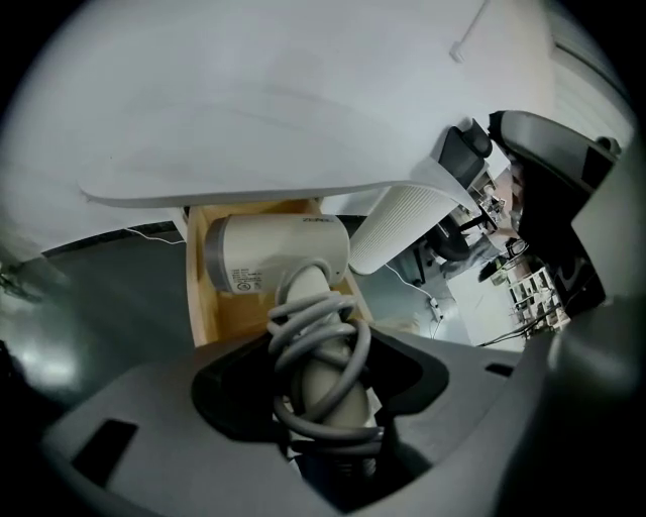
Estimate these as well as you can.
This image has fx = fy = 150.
Let me know the depth of the white ribbed column at (404,227).
Answer:
67.2 cm
Which is nearer to the camera, would you say: the spot at (384,291) or the spot at (445,201)?
Answer:
The spot at (445,201)
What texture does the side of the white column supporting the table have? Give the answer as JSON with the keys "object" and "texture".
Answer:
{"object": "white column", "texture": "ribbed"}
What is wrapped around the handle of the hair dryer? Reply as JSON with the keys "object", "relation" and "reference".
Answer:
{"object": "grey cord", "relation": "wrapped around", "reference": "hair dryer handle"}
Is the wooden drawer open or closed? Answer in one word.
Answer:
Open
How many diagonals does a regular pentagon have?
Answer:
Five diagonals
